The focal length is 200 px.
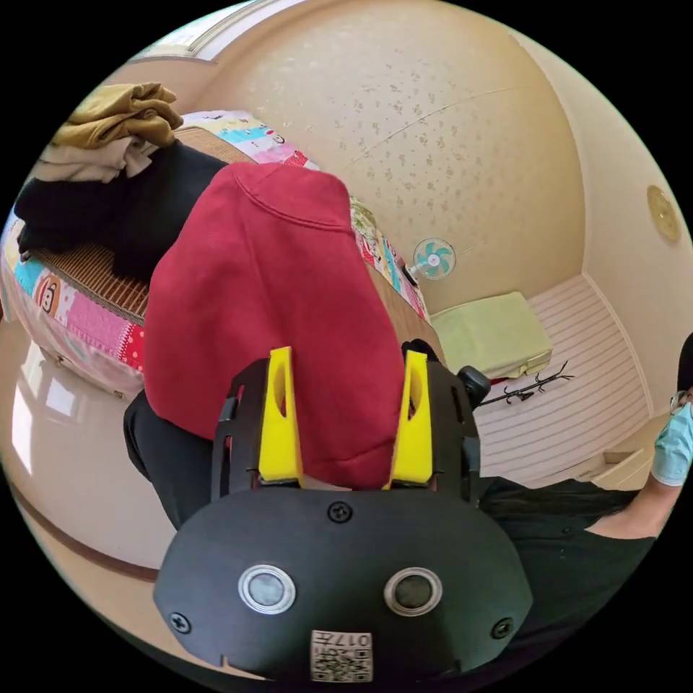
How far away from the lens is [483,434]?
208.4 centimetres
